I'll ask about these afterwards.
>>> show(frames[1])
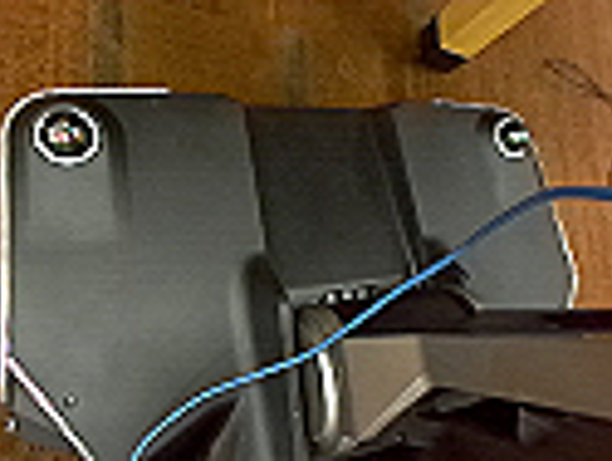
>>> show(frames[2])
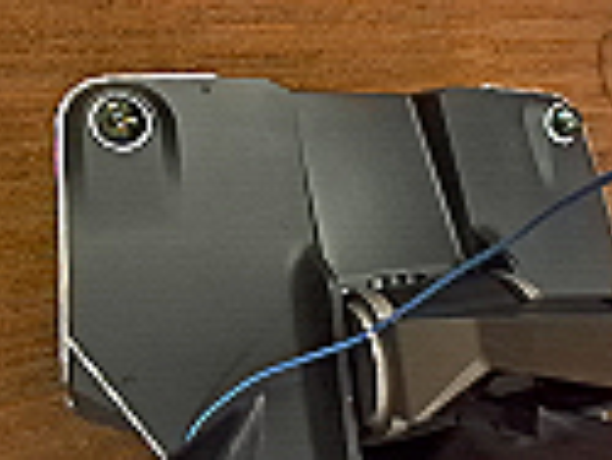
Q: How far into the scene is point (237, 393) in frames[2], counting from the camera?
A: 37.2 centimetres
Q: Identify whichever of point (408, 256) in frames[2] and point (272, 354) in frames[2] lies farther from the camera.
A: point (408, 256) in frames[2]
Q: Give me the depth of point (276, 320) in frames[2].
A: 40.0 centimetres
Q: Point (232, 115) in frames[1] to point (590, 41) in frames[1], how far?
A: 109.3 centimetres
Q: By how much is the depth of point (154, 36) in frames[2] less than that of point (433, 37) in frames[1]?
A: 20.4 centimetres
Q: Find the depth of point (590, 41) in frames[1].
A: 112.2 centimetres
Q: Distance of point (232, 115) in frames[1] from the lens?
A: 46.5 centimetres
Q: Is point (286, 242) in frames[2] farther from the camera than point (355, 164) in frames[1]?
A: nope
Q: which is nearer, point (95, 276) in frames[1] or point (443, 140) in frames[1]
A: point (95, 276) in frames[1]
